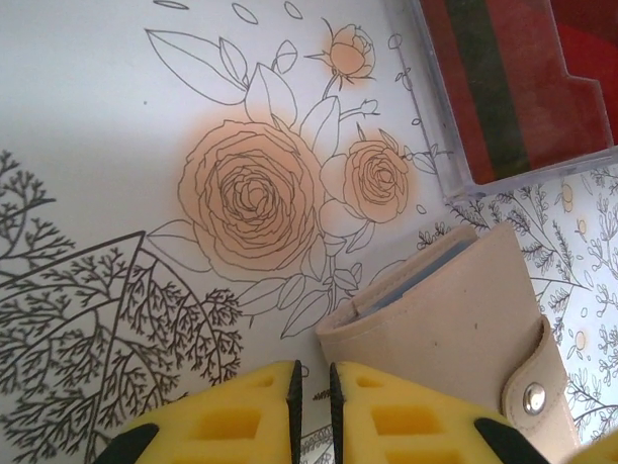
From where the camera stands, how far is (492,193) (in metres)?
0.133

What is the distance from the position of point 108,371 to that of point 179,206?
0.123 ft

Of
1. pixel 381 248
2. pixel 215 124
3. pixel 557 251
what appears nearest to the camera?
pixel 215 124

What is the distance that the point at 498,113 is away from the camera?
0.411 ft

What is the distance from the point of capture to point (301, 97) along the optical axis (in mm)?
110

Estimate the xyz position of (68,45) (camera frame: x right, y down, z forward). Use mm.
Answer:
(-49, -38, 80)

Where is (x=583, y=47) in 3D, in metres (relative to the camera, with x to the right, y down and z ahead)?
(0.078, -0.053, 0.112)

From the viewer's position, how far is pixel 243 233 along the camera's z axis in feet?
0.319

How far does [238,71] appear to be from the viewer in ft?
0.328

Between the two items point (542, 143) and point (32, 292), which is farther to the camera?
point (542, 143)

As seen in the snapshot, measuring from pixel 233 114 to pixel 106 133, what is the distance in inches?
1.17

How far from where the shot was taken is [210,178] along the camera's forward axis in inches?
3.70

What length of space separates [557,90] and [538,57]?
0.038 feet

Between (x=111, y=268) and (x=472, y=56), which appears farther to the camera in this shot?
(x=472, y=56)

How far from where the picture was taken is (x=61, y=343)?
2.96 inches

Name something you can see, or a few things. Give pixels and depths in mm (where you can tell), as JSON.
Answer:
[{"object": "card holder", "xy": [457, 331], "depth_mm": 109}, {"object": "clear tray", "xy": [439, 113]}, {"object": "credit cards", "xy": [518, 73], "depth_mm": 120}]

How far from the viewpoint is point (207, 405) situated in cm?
7.1

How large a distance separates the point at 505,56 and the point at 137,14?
0.104m
